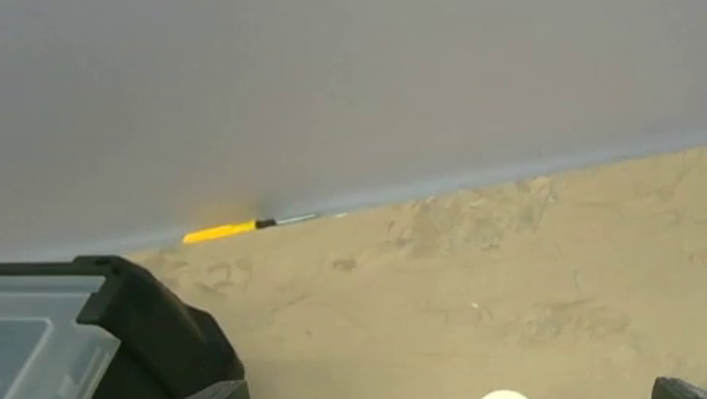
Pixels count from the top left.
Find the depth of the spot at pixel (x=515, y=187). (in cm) 66.5 cm
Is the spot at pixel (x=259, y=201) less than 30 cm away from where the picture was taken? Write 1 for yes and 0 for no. 0
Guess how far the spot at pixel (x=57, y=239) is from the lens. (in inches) 30.3 in
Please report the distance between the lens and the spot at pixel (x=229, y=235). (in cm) 72.7 cm
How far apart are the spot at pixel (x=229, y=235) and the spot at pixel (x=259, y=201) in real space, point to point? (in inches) 1.8 in
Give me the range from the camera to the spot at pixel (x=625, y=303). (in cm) 53.6 cm
